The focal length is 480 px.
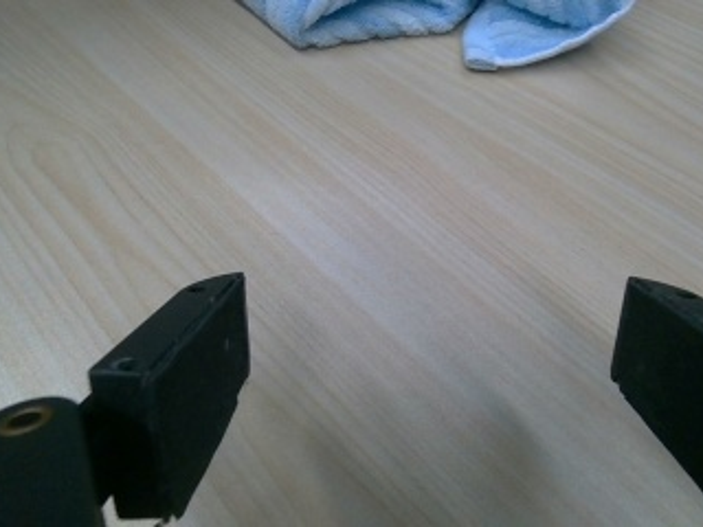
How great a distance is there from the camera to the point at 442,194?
16.1 cm

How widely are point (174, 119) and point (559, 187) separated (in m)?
0.140

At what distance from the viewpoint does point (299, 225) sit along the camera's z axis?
0.155 meters

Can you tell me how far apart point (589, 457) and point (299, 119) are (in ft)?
0.471

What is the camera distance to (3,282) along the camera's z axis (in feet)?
0.478

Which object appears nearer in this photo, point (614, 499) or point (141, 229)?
point (614, 499)

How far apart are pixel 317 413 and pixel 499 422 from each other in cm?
4.8

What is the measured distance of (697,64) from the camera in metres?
0.197

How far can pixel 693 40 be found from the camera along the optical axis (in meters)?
0.206

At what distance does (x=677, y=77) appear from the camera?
193 millimetres

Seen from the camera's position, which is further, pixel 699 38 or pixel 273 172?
pixel 699 38

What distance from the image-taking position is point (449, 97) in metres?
0.185

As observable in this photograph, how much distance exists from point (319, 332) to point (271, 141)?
0.247 ft

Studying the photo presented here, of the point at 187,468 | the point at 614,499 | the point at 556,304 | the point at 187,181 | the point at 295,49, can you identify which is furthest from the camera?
the point at 295,49

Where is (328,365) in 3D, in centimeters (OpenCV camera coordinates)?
(-0.6, 2.8, 13.2)

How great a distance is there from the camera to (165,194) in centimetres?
16.1

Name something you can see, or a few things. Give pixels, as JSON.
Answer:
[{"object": "towel", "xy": [381, 18]}]

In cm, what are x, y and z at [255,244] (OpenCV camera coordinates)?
(-2.9, -0.6, 15.1)
